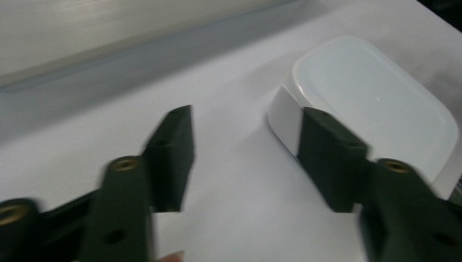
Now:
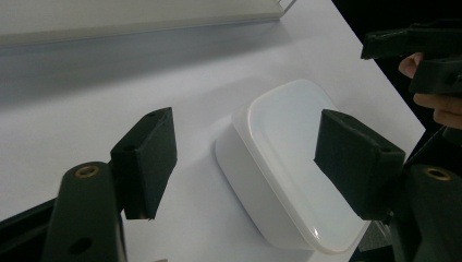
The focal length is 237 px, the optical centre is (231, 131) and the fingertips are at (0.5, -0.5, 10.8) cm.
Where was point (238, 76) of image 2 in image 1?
[279, 52]
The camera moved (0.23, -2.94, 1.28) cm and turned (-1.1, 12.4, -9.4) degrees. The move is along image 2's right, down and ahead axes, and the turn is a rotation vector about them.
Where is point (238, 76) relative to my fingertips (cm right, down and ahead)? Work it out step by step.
Match in image 1: (279, 52)
Lens distortion: small
Without the rotation = (279, 52) rotated by (1.1, -12.4, 9.4) degrees = (240, 54)
Parallax in y = 54 - 76 = -22 px
Pixels from centre = 54 - 131 = -77 px
Depth = (focal length * move down - pixels from centre * move ahead) / parallax = (237 * (-2.94) - (-77) * 1.28) / (-22) = (-696.78 - (-98.56)) / (-22) = -598.22 / (-22) = 27.2 cm
Right of the camera = (x - centre x) * depth / focal length = (238 - 231) * 27.2 / 237 = 0.8 cm
Down from the camera = (y - centre y) * depth / focal length = (76 - 131) * 27.2 / 237 = -6.3 cm
Offset = (right, down, depth) - fingertips = (0.8, -6.3, 27.2) - (0.5, -0.5, 10.8) = (0.3, -5.8, 16.4) cm
If I closed now, would that point be between the fingertips? no
